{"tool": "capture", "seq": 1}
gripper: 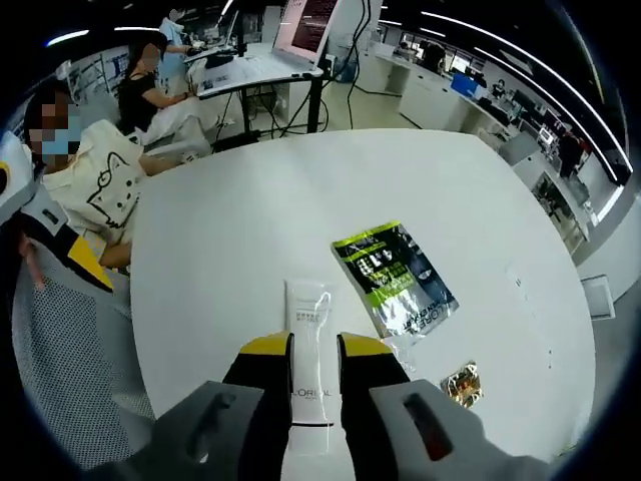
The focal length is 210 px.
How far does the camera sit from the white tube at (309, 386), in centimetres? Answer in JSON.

{"result_cm": 17.7}

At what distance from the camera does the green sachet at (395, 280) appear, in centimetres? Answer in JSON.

{"result_cm": 24.9}

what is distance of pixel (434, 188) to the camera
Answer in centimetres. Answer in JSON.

{"result_cm": 36.8}

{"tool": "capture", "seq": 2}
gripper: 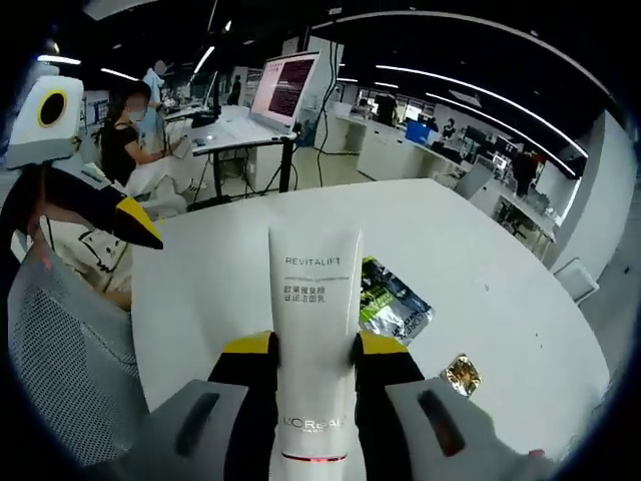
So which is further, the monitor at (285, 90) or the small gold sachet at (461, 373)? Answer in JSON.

{"result": "monitor"}

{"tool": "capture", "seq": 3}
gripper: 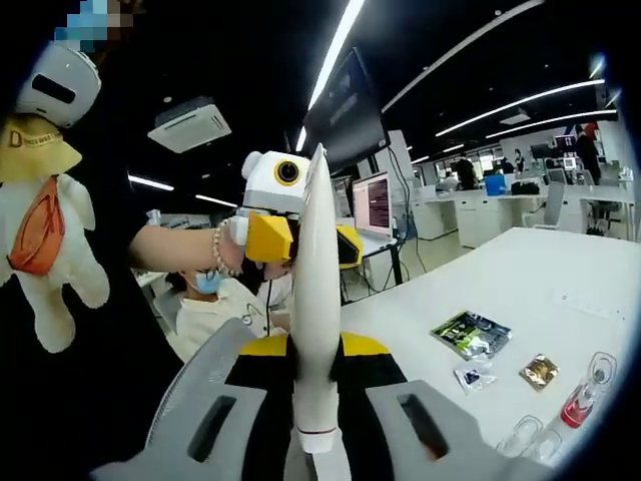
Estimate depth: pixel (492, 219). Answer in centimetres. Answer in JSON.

{"result_cm": 192.6}

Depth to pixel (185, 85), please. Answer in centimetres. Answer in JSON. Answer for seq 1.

{"result_cm": 100.1}

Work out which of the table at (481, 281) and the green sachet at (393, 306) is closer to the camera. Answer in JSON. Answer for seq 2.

{"result": "green sachet"}

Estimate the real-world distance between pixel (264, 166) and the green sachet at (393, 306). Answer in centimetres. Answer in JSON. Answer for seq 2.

{"result_cm": 194.1}

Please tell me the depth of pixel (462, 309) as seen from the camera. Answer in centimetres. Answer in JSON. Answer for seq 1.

{"result_cm": 23.5}

